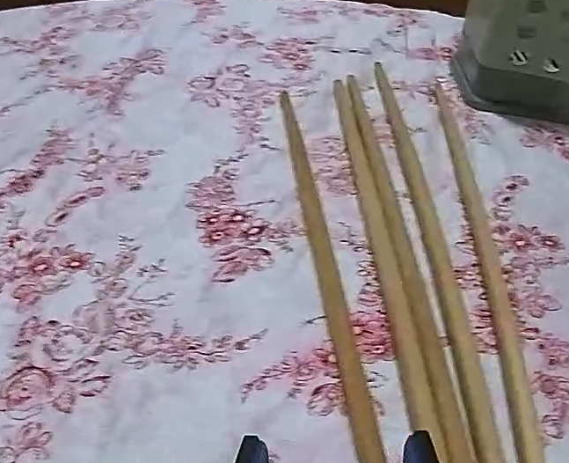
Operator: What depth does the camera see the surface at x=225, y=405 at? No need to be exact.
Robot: 137 mm.
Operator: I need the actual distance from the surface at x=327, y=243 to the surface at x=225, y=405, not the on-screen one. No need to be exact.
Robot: Roughly 67 mm in a straight line.
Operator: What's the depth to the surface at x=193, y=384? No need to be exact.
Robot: The surface at x=193, y=384 sits about 142 mm away.
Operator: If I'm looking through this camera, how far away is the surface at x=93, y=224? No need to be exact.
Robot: About 185 mm from the camera.
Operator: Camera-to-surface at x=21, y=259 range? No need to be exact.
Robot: Looks like 172 mm.
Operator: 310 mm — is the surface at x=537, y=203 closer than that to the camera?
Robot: Yep
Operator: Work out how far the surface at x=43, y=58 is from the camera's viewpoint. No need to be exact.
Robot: 283 mm, roughly.
